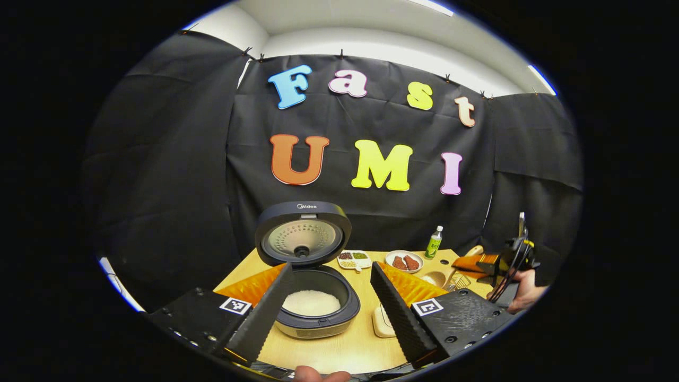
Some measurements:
Please report the distance between the lens and the divided snack tray at (x=354, y=258). Report lengths in inches. Answer: 29.1
What's the camera's distance to the green bottle at (x=433, y=243) in inches? Answer: 29.2
Give the depth of point (x=468, y=140) relative to the camera. Report lengths in inches. Answer: 31.4
what is distance of point (x=453, y=133) to the camera
Report lengths in inches. Answer: 32.7
Camera distance of point (x=438, y=175) in inches? Answer: 35.0
I'd like the distance from the camera to point (x=442, y=94). Report lengths in inches. Answer: 31.5
